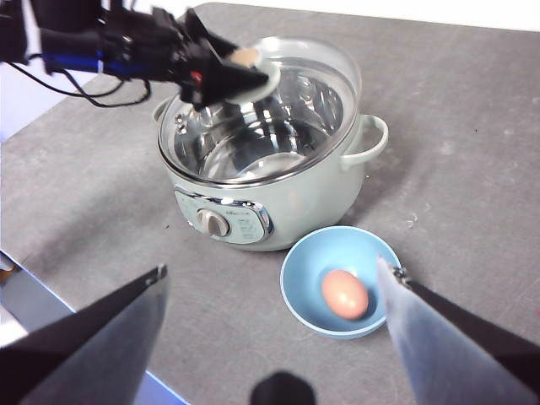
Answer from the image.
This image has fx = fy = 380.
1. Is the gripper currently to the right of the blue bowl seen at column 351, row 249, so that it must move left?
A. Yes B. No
B. No
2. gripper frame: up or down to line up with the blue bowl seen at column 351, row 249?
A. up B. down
B. down
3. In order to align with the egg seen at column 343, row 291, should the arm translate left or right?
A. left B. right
B. right
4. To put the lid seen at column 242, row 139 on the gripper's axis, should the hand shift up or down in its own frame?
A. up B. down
B. down
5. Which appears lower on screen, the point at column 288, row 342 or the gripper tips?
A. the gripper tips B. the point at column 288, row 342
B. the point at column 288, row 342
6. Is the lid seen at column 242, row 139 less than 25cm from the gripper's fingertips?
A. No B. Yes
A. No
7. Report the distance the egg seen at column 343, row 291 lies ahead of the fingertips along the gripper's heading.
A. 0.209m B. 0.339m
A. 0.209m
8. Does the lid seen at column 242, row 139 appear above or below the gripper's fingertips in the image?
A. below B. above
B. above
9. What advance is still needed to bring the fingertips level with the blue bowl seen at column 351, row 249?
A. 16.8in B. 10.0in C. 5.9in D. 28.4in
B. 10.0in
